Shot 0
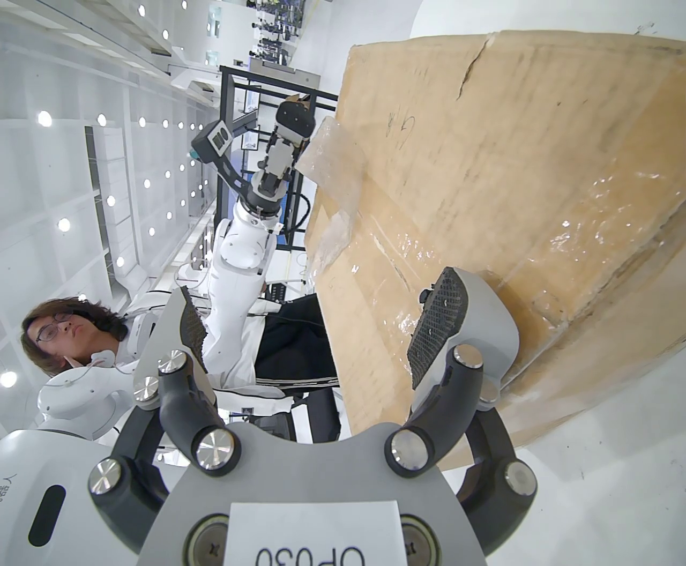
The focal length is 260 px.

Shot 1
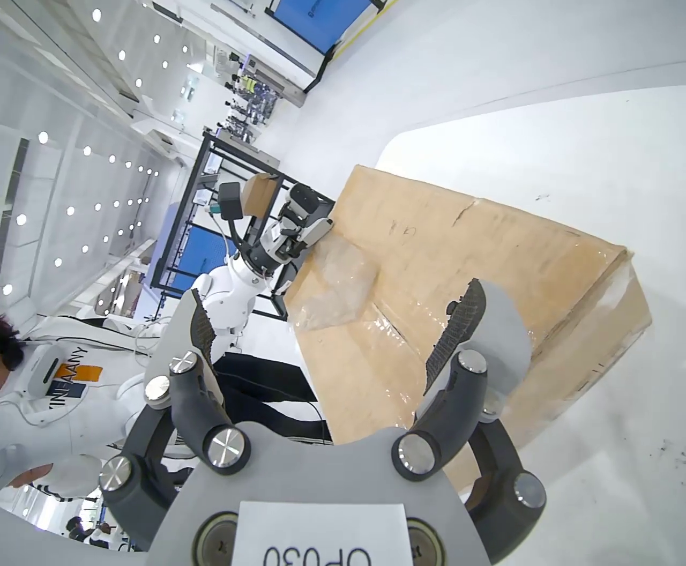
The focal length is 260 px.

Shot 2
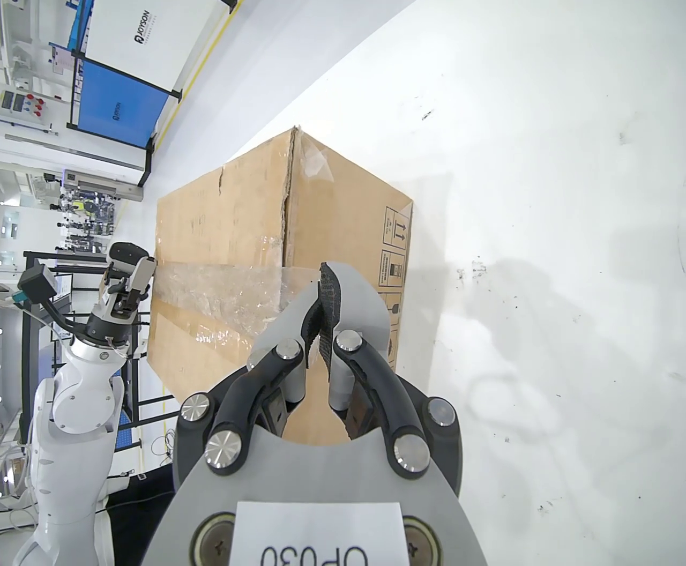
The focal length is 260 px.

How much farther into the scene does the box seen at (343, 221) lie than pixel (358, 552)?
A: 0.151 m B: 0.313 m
A
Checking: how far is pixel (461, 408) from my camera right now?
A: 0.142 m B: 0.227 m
B
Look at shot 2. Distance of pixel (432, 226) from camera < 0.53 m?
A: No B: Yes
B
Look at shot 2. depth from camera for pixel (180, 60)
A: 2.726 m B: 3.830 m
A
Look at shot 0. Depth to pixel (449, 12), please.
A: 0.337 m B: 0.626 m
A
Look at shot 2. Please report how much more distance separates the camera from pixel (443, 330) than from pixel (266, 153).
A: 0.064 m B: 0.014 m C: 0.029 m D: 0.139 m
A
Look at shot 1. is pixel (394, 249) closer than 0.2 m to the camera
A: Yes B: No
B
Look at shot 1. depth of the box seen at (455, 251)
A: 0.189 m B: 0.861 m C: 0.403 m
A
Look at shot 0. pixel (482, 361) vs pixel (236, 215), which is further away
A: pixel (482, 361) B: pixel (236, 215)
B
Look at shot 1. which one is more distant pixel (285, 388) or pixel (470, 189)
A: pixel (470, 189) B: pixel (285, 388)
B
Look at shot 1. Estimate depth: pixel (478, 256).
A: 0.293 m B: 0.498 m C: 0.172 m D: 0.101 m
C
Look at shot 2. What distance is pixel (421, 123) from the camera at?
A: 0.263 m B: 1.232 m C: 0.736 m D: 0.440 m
A
